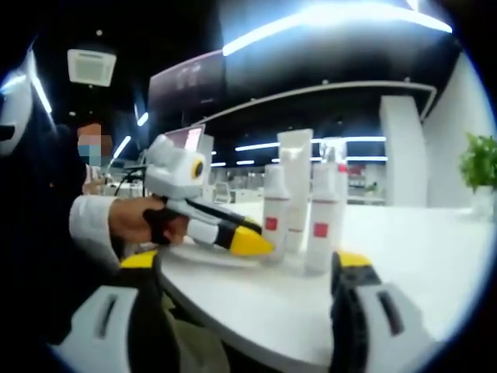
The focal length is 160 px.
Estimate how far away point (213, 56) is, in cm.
69.9
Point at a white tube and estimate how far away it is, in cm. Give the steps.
Location: (276, 194)
Endpoints: (263, 213), (287, 214)
Size in pixels = √((287 - 263)² + (214 - 213)²) = 24 px
Actual size ≈ 2.9 cm
Distance = focal length · actual size / size in pixels = 160 · 2.9 / 24 = 19.3 cm
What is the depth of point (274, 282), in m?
0.14
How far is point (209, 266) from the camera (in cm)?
17.1
